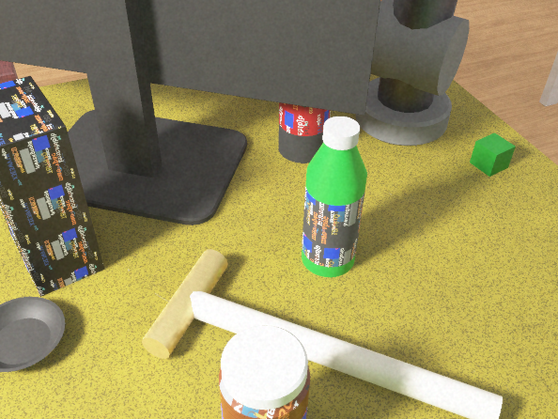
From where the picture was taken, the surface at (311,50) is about 0.552 meters away.
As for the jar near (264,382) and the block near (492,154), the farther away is the block.
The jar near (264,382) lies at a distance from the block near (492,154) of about 0.438 meters.
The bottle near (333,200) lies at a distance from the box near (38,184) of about 0.245 meters.
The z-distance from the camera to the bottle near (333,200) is 0.516 meters.
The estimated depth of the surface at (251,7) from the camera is 0.538 meters.
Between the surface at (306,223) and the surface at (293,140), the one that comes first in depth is the surface at (306,223).
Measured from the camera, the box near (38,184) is 0.488 meters away.
